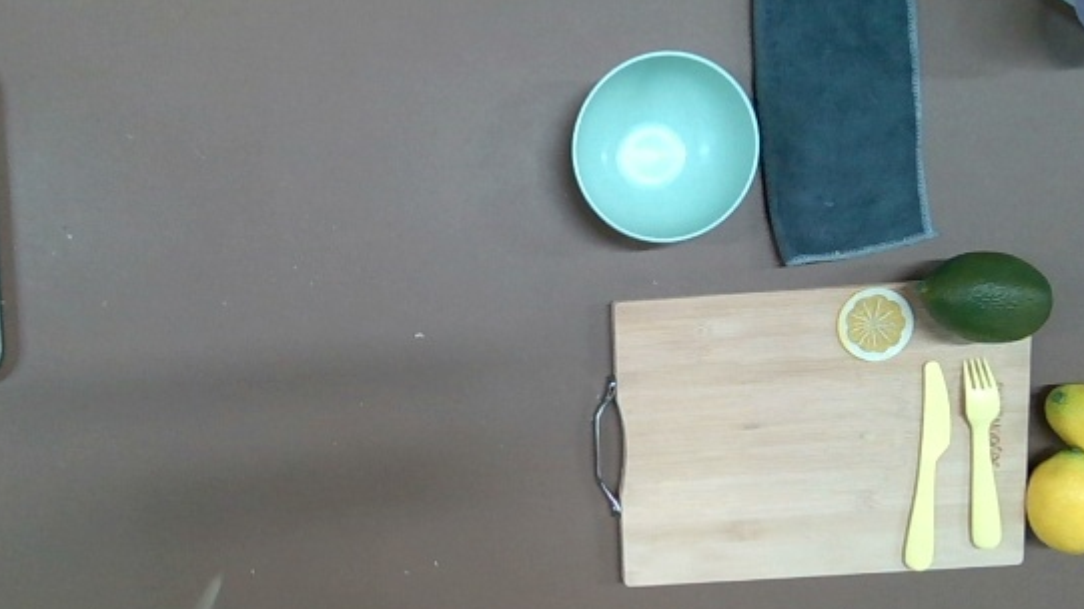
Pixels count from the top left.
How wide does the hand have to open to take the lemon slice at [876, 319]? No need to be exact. 6 cm
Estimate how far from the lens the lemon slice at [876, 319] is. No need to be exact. 61 cm
